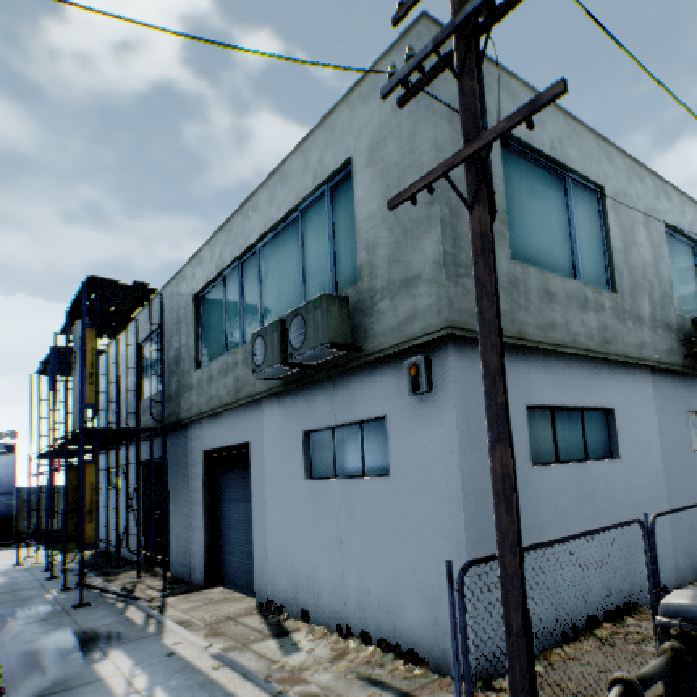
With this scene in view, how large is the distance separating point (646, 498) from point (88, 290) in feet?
53.4

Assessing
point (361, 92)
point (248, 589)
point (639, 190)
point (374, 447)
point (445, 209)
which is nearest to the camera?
point (445, 209)

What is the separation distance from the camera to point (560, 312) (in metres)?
9.06

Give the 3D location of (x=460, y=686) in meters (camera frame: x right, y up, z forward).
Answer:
(0.96, -2.92, 4.11)

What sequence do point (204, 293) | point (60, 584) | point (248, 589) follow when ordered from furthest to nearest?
point (60, 584) → point (204, 293) → point (248, 589)

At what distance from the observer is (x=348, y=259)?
10.1 metres

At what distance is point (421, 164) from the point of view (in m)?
8.22

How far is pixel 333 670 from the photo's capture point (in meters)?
7.69

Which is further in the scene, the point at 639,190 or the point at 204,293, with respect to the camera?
the point at 204,293

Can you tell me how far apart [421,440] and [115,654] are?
7152 millimetres

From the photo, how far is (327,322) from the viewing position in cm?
884

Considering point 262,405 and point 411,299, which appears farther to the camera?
point 262,405

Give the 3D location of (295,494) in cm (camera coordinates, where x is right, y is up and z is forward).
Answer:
(-109, -313, 1103)

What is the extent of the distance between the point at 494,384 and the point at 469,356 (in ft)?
10.2

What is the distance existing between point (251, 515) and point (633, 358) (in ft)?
32.8

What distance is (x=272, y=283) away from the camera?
42.2 feet

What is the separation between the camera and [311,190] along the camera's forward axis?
11128mm

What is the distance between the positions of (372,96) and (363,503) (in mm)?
7111

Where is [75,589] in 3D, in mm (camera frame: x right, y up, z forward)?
(-8386, -7553, 16634)

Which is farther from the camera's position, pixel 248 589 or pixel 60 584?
pixel 60 584

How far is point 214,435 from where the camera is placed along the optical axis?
1520cm

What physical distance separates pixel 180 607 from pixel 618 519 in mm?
10556

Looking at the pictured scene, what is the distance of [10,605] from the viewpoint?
15104 millimetres
